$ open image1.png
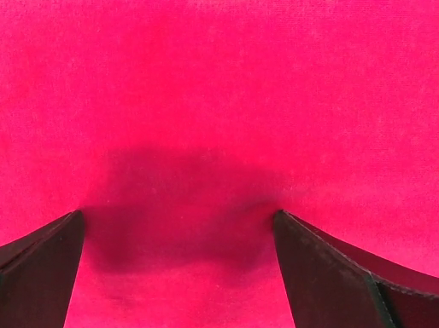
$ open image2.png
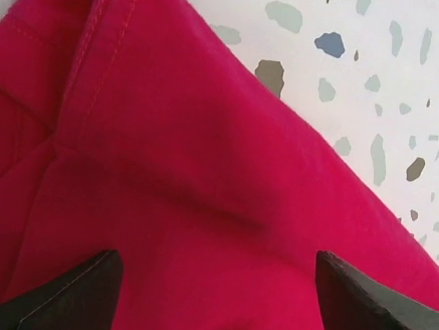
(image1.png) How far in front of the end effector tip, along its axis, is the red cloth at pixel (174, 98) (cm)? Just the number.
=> 2.8
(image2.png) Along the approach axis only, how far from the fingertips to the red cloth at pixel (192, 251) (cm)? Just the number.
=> 1.4
